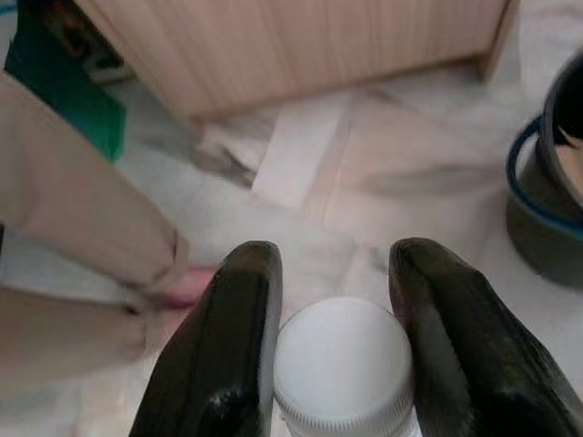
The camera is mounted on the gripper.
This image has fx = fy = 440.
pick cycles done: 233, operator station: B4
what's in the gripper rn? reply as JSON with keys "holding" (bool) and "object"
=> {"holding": true, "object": "bottle with a white cap"}
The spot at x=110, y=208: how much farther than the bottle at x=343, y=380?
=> 42.9 cm
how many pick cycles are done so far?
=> 233 pick cycles are done.
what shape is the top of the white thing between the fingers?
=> It's round, like a disc.
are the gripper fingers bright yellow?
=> No, they're black.
